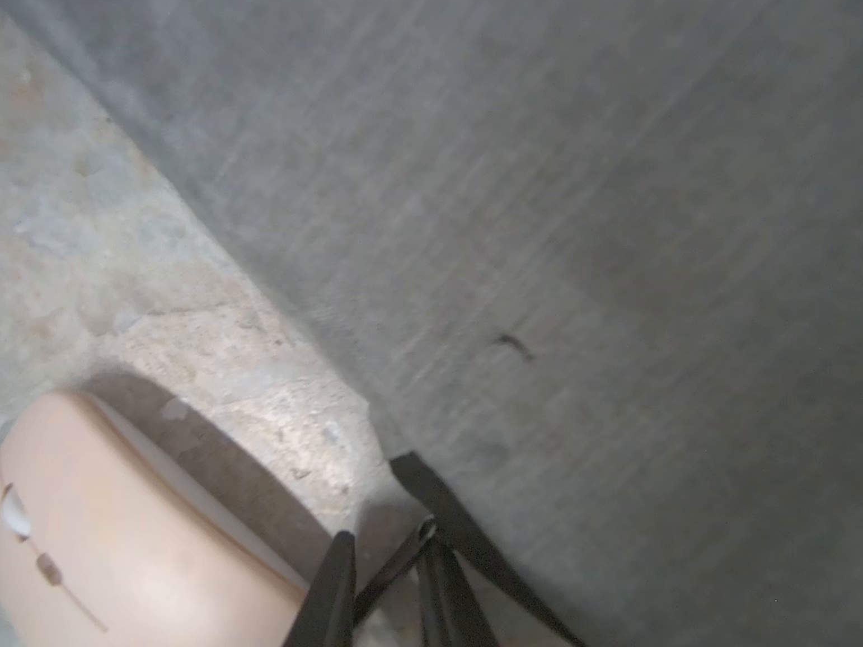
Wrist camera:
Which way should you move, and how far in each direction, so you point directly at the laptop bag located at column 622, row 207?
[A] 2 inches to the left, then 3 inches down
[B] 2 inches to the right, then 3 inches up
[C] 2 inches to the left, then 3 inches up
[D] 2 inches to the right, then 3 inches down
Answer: [B] 2 inches to the right, then 3 inches up
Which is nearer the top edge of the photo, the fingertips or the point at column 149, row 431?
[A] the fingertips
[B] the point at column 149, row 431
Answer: [B] the point at column 149, row 431
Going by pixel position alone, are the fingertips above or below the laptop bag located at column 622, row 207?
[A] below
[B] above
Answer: [A] below
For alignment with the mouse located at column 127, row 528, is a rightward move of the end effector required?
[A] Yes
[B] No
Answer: [B] No
